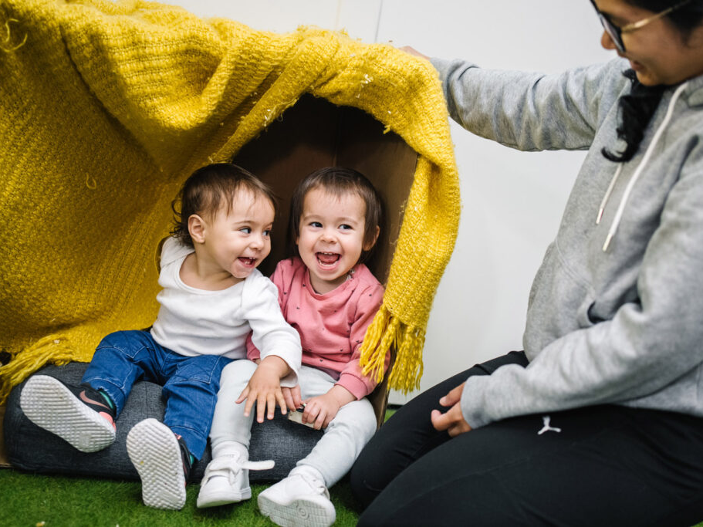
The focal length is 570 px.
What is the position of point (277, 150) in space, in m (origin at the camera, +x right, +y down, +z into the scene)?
(-0.18, -0.27, 1.36)

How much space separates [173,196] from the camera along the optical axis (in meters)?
1.26

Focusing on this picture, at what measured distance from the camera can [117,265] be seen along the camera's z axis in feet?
4.06

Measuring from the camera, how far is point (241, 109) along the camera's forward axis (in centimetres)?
114

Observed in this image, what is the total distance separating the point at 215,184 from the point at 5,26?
412 millimetres

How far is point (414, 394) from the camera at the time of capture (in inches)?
60.0

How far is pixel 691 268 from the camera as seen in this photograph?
1.90 ft

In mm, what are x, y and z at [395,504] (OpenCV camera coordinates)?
(56, 304, 719)

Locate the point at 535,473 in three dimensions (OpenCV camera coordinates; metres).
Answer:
(0.22, 0.25, 0.68)

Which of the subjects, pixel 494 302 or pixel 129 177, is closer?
pixel 129 177

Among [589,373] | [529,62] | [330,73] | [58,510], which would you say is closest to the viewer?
[589,373]

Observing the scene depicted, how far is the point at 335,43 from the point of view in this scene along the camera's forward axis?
40.2 inches

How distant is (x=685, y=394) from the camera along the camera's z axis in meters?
0.66

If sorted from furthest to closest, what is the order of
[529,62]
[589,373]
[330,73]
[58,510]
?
[529,62]
[330,73]
[58,510]
[589,373]

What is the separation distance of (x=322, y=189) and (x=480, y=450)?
652mm

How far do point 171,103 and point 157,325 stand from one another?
1.51 feet

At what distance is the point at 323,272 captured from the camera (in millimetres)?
1184

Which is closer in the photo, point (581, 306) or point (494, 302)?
point (581, 306)

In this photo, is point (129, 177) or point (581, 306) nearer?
point (581, 306)

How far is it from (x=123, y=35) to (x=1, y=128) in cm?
25

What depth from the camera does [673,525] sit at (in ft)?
2.29

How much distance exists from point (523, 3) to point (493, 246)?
22.7 inches

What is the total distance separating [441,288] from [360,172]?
36 centimetres
